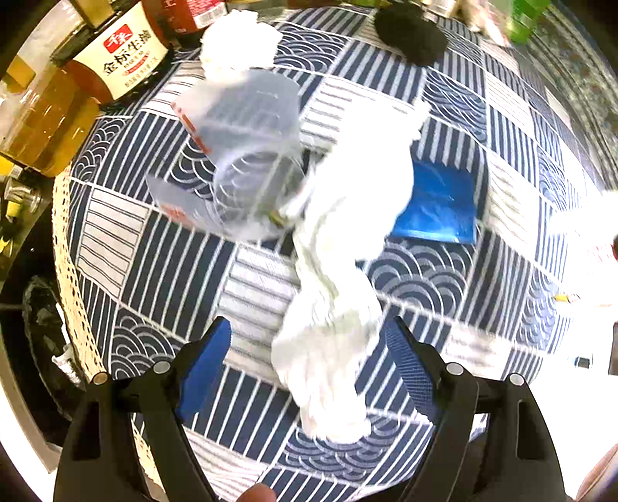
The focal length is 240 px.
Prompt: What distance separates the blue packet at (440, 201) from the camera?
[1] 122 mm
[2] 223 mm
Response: [1] 122 mm

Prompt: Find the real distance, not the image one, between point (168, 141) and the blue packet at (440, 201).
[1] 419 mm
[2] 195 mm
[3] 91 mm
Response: [2] 195 mm

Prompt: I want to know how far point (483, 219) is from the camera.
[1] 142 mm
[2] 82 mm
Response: [1] 142 mm

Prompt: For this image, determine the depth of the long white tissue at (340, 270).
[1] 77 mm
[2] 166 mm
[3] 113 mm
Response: [3] 113 mm

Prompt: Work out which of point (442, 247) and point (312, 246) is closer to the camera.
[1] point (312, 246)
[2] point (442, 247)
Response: [1] point (312, 246)

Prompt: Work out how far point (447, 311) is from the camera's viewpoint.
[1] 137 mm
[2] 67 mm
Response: [1] 137 mm

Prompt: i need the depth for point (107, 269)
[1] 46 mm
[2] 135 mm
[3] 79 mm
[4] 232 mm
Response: [2] 135 mm

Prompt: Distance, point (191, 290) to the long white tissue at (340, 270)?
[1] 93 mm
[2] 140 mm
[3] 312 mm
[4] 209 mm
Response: [1] 93 mm

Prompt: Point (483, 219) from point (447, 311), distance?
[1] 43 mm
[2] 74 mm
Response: [2] 74 mm

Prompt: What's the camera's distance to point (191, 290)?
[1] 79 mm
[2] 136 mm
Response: [2] 136 mm

